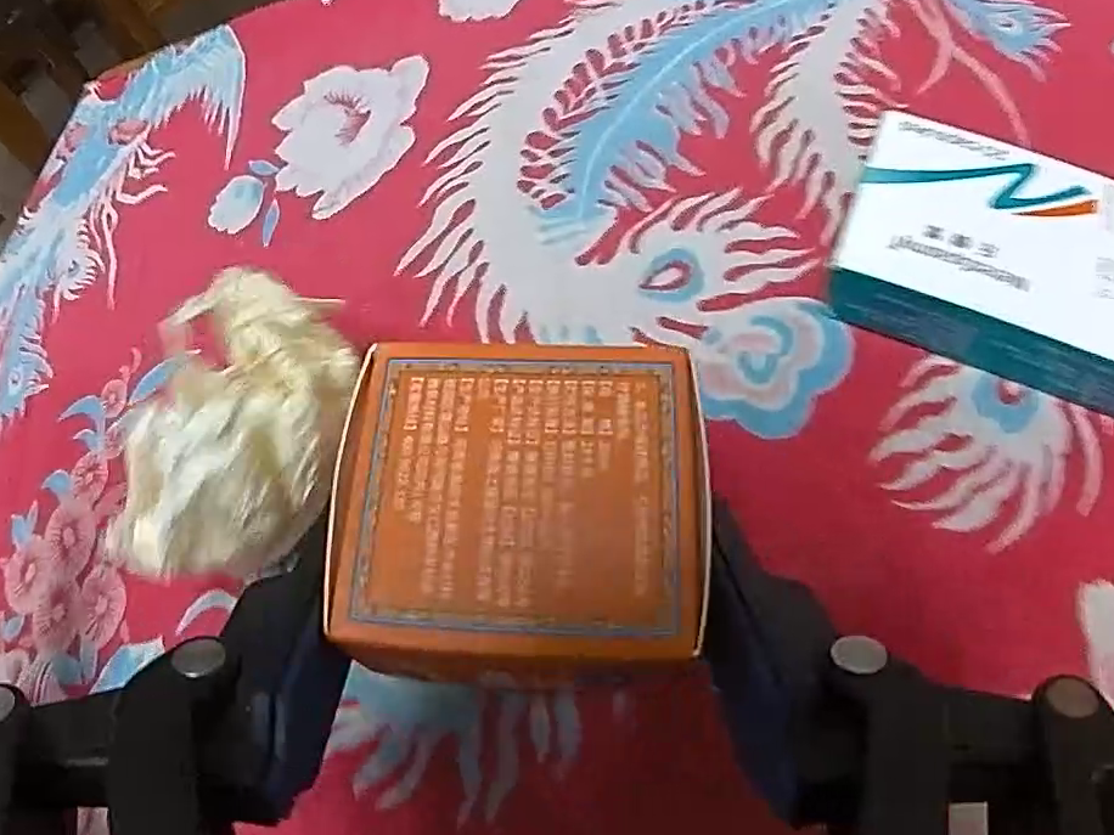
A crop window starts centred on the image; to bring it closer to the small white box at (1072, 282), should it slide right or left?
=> Right
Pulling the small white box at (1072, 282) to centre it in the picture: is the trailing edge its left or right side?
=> Right
